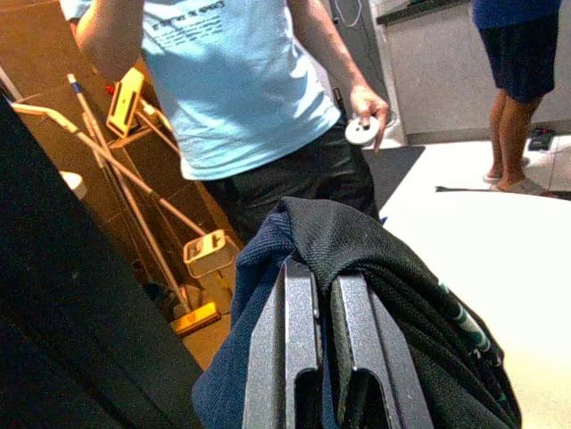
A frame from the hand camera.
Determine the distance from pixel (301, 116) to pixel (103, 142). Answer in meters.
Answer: 1.081 meters.
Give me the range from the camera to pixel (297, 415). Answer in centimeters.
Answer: 6.7 centimeters.
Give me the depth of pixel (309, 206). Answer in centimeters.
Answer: 12.8 centimeters.
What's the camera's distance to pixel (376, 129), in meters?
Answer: 0.766 meters.
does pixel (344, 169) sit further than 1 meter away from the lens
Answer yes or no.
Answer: No.
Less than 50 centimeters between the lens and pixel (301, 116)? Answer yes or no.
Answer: No.
